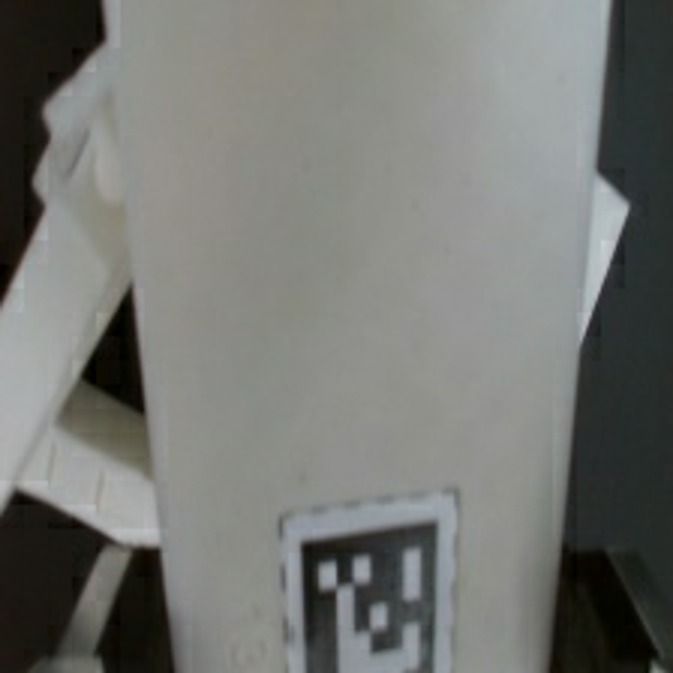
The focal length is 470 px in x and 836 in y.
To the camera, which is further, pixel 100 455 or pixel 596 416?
pixel 596 416

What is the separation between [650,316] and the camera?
0.853 ft

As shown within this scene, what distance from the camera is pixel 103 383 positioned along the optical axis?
22.7cm

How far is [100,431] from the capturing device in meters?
0.210

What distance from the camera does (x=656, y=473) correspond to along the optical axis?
0.280 metres

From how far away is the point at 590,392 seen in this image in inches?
10.39

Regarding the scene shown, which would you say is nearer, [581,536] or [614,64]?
[614,64]

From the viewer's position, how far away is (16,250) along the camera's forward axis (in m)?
0.213

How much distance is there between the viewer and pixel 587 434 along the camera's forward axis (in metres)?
0.269

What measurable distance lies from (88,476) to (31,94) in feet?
0.312

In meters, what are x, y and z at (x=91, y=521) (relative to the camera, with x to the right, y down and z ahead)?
(-0.109, 0.047, 0.208)

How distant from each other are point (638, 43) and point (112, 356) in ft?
0.876

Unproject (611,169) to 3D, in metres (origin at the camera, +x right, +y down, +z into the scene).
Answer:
(0.137, -0.046, 0.241)

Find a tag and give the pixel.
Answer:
(371, 590)

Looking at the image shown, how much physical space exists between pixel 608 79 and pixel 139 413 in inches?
9.67

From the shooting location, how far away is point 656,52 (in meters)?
0.233

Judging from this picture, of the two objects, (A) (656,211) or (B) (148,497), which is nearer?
(B) (148,497)

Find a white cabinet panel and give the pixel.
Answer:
(347, 301)

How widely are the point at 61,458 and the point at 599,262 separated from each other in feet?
0.798
